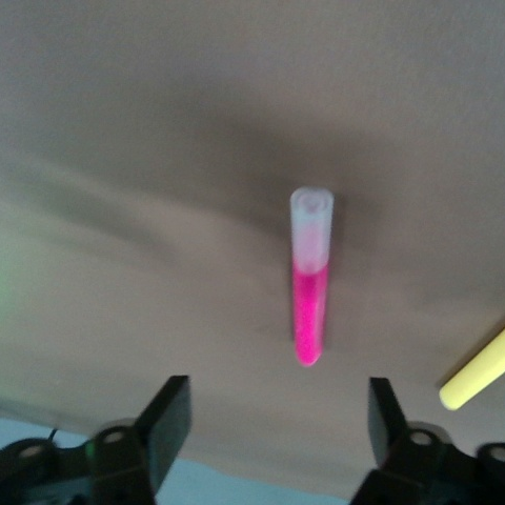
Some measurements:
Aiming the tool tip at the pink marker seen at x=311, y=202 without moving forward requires 1.3 centimetres right and 8.3 centimetres up.
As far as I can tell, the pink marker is 15.0 centimetres from the camera.
